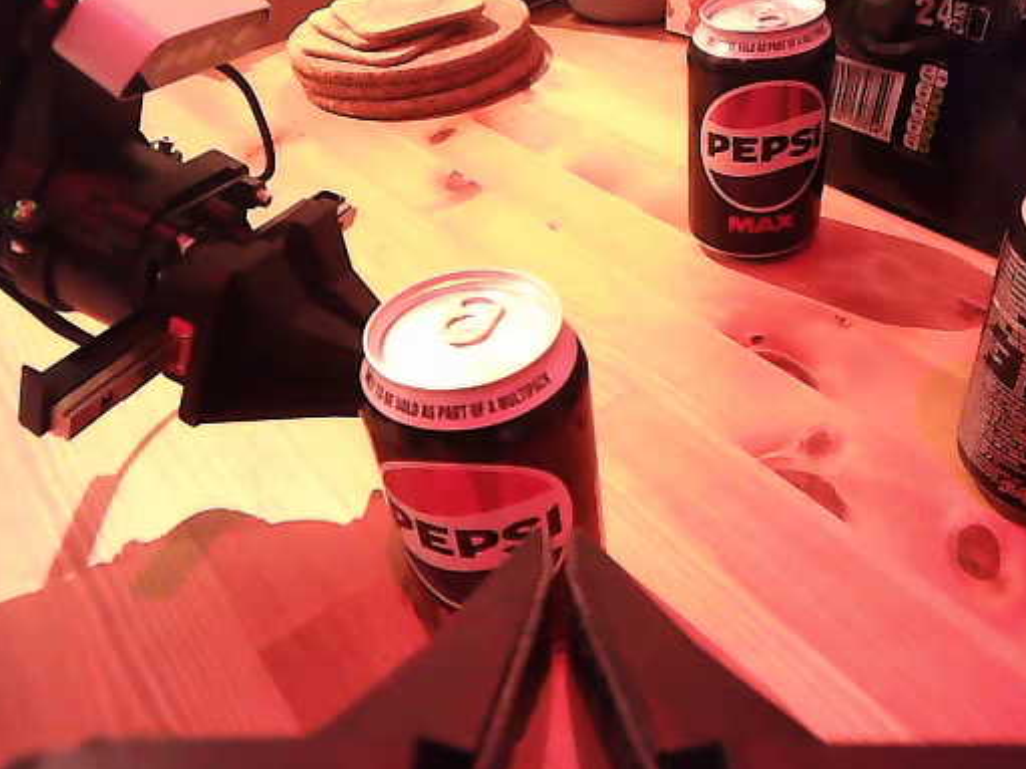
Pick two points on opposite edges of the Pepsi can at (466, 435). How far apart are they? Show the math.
Real size ≈ 5.9 cm
Edge pixels: (377, 461), (590, 401)
Size in pixels = √((590 - 377)² + (461 - 401)²) = 221 px
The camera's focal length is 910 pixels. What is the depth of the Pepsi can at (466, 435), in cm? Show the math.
Depth = focal length × real size / size in pixels = 910 × 5.9 / 221 = 24.3 cm
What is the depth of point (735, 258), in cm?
45.7
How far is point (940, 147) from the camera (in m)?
0.431
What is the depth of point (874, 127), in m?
0.457
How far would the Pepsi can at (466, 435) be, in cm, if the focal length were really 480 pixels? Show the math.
Depth = focal length × real size / size in pixels = 480 × 5.9 / 221 = 12.8 cm
